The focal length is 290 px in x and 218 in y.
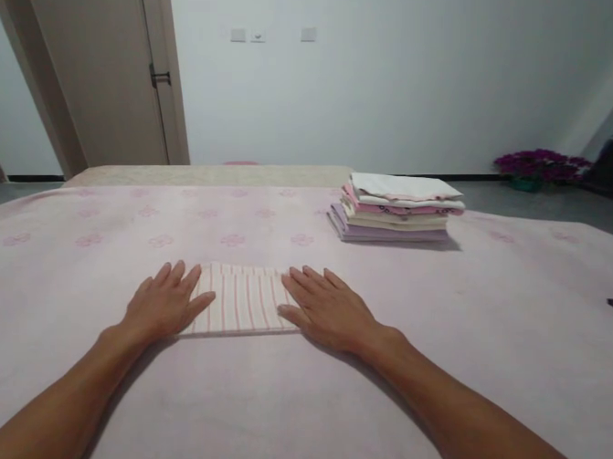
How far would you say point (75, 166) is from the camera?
1752 millimetres

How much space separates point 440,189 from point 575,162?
2303 millimetres

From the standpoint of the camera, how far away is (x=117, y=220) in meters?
0.61

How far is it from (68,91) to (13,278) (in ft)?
6.59

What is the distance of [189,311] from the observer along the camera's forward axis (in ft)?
1.33

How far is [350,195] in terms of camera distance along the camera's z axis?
1.936 ft

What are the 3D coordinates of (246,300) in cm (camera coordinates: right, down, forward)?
(-9.4, 13.8, 45.1)

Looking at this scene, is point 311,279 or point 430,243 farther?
point 430,243

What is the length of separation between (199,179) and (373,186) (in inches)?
22.52

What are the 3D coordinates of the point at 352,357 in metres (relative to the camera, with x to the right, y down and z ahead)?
(0.047, 0.191, 0.382)

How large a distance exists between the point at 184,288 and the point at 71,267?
0.784 ft

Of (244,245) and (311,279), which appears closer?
(311,279)

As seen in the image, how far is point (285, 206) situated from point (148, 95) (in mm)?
1690

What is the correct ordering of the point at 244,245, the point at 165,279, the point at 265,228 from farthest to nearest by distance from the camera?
the point at 265,228, the point at 244,245, the point at 165,279

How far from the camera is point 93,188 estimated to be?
2.438ft

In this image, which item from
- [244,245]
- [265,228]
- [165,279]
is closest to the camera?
[165,279]

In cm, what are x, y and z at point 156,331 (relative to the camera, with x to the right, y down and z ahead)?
(-18.4, 16.2, 35.1)

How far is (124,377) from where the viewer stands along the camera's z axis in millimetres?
316

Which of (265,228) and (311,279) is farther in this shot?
(265,228)

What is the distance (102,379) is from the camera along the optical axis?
11.36 inches

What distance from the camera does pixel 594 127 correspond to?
2.25 metres

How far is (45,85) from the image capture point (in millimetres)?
1325

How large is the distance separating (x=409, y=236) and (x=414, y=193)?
13.1cm
